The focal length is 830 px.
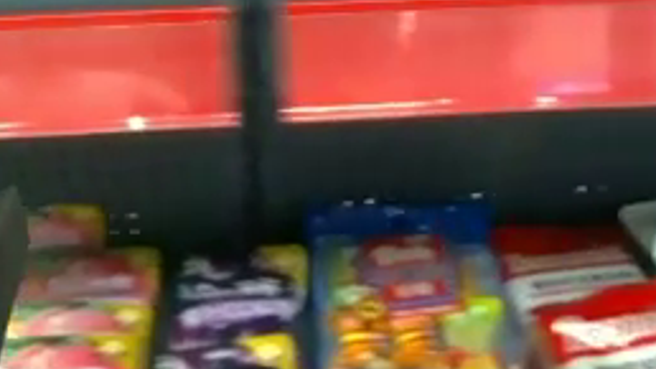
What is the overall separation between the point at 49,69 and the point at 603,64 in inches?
7.34

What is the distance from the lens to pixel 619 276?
27.71 inches

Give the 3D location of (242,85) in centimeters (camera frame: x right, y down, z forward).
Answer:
(-2.9, -3.3, 28.7)

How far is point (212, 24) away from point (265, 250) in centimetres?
45.3

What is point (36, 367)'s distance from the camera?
601 mm

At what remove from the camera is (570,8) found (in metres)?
0.289

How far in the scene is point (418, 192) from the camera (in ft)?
2.454

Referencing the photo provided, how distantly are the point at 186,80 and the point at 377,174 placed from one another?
0.459 meters

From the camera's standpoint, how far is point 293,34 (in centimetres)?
28.3

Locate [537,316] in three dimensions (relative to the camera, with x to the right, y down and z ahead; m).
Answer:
(0.166, 0.107, 0.665)

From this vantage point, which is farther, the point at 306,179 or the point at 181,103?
the point at 306,179

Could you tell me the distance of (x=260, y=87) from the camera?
29.0 centimetres

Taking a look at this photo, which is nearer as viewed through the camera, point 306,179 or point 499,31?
point 499,31

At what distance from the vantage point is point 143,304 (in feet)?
2.214

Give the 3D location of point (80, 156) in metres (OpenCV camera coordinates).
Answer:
(-0.207, -0.022, 0.693)

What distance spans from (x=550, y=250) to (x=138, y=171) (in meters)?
0.364

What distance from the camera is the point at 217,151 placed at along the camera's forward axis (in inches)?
27.53

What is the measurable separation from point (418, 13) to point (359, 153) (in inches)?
17.02

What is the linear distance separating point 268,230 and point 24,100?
476 millimetres

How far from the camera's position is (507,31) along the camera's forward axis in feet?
0.947

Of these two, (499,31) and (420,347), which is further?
(420,347)
